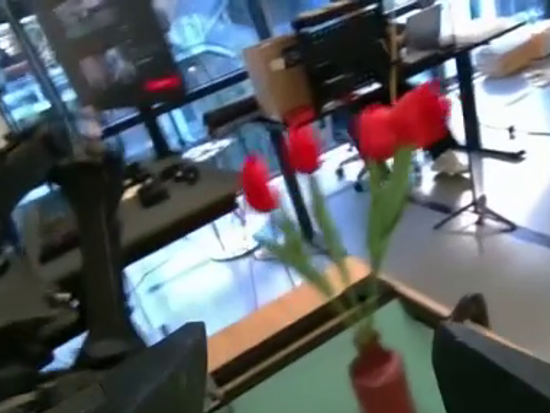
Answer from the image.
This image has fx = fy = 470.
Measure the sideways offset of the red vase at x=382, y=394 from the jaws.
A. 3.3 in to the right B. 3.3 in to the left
A.

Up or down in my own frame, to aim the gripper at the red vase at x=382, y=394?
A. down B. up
A.

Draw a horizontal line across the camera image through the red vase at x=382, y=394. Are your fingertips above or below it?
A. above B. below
A.

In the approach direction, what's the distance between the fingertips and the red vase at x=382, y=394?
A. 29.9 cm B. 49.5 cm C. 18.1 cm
A.

